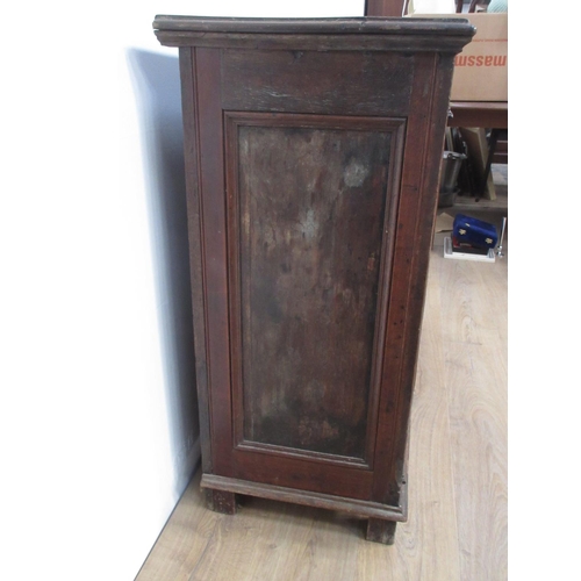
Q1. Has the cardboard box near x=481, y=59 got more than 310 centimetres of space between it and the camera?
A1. nope

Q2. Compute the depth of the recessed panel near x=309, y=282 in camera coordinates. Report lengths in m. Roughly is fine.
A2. about 1.52 metres

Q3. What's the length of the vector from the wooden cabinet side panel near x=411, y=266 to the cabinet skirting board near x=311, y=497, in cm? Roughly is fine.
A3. about 55 centimetres

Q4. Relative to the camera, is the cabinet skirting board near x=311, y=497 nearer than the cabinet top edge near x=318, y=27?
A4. nope

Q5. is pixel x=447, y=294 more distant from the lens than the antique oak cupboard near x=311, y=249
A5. yep

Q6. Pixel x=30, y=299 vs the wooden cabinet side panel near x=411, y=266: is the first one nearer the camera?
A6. yep

